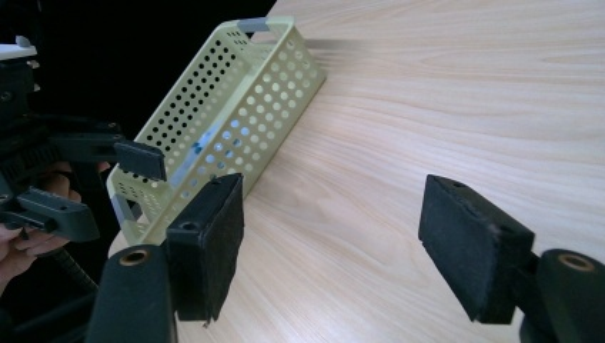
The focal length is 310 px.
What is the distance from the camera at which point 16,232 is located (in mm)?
224

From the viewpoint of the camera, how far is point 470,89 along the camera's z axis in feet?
0.846

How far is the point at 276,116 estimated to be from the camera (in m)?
0.357

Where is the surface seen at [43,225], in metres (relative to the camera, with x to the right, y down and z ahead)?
(-0.133, 0.028, 0.159)

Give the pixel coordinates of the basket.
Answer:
(227, 113)

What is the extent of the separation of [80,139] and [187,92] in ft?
0.887

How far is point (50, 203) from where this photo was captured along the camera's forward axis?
6.34 inches

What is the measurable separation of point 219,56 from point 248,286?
35.7 cm

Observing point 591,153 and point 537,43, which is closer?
point 591,153

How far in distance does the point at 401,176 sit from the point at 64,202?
0.230 meters

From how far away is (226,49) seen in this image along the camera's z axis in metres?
0.502

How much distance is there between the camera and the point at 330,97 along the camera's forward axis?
36.5 centimetres

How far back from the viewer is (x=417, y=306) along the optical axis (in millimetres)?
205

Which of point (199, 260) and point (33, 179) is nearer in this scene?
point (199, 260)

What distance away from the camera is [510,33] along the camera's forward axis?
259mm

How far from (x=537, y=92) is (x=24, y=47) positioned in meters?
0.354

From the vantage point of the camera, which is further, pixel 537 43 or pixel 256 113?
pixel 256 113

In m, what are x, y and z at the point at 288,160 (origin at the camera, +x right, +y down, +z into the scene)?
(-0.015, -0.012, 0.357)
